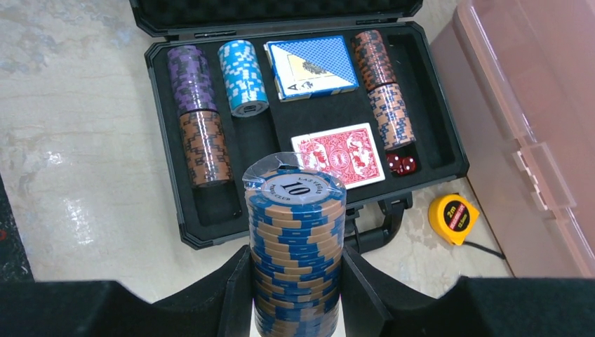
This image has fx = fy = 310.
Tell me the width of the tape measure in the real world. -> ~6.0 centimetres.
Let me know the depth of the red die located at 408,166. -> ~35.2 centimetres.
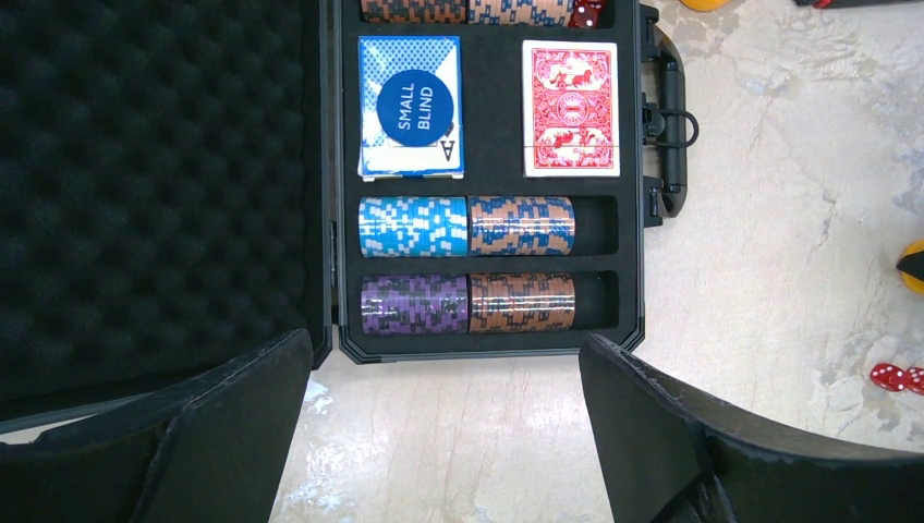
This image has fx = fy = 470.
Tell me the width of the red card deck in the real world. -> ~6.4 centimetres.
Let me know the depth of the red card deck. -> ~31.3 centimetres.
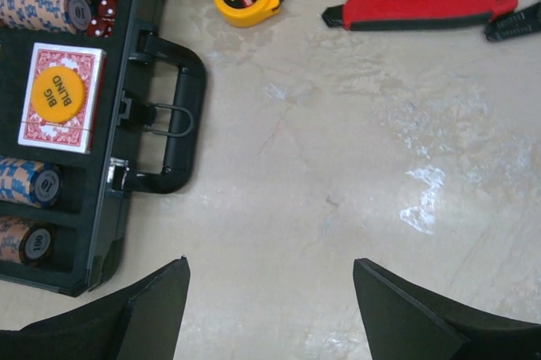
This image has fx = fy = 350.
Tell me the width of the yellow disc located at 57,91 in the real world. -> ~4.8 centimetres.
Let me know the depth of the yellow disc located at 57,91. -> ~29.1 centimetres.
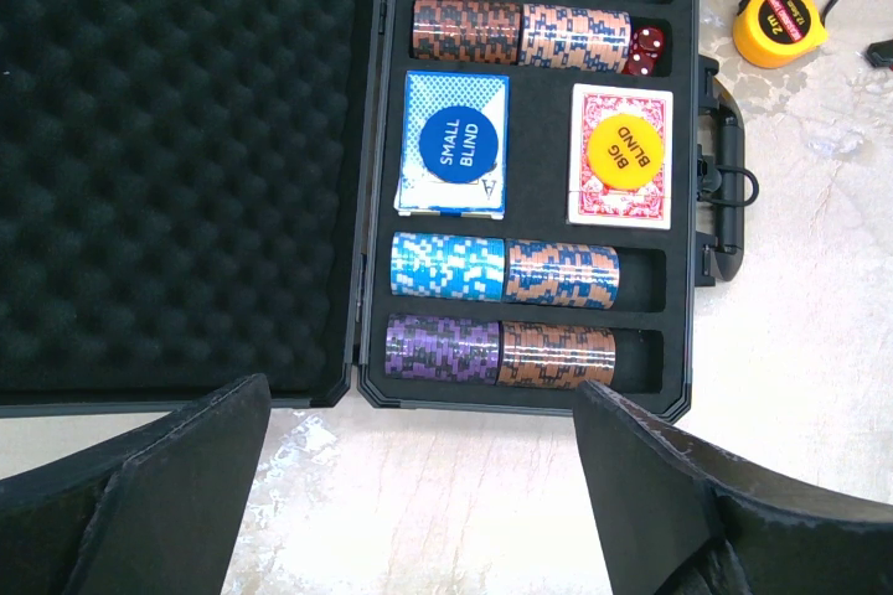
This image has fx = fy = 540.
Tell me the width of the blue disc located at 460,139 in the real world. -> ~4.8 centimetres.
Let me know the depth of the blue disc located at 460,139. -> ~33.0 centimetres.
